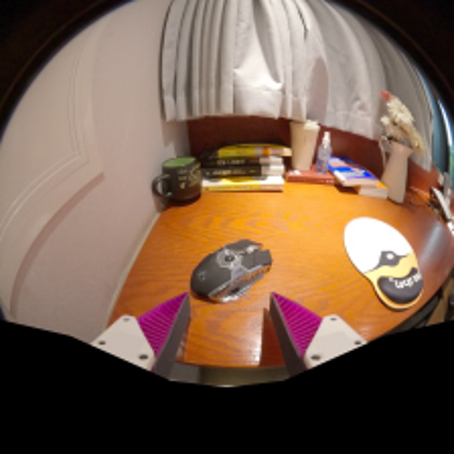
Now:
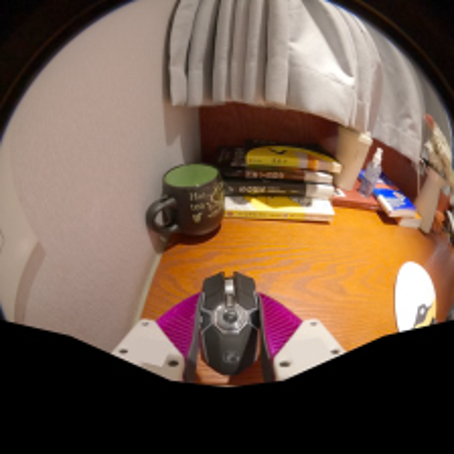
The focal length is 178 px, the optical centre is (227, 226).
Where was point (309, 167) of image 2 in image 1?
[263, 154]
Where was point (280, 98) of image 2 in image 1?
[228, 110]
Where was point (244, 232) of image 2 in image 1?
[215, 198]
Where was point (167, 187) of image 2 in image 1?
[164, 169]
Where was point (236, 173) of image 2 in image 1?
[211, 163]
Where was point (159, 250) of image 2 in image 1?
[159, 210]
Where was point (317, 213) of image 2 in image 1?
[269, 184]
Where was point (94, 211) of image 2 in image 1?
[126, 171]
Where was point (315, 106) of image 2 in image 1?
[250, 110]
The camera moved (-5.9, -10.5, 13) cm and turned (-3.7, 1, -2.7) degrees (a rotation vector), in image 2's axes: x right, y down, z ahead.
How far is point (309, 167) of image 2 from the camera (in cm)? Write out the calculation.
Match in image 1: (263, 154)
Lens distortion: too large to triangulate
Depth by eye ~ 31.2 cm
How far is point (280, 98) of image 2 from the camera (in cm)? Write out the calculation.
Match in image 1: (228, 110)
Lens distortion: too large to triangulate
Depth by eye ~ 17.8 cm
